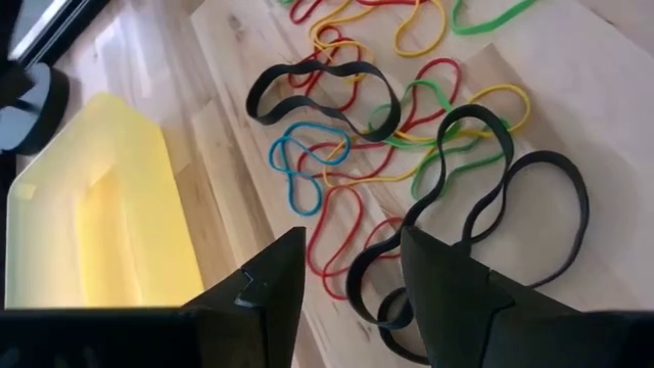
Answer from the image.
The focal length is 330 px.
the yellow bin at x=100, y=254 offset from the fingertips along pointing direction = 21.2 centimetres
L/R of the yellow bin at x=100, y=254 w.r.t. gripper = left
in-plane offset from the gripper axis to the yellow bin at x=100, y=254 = 26.0 centimetres to the left, then 13.5 centimetres down
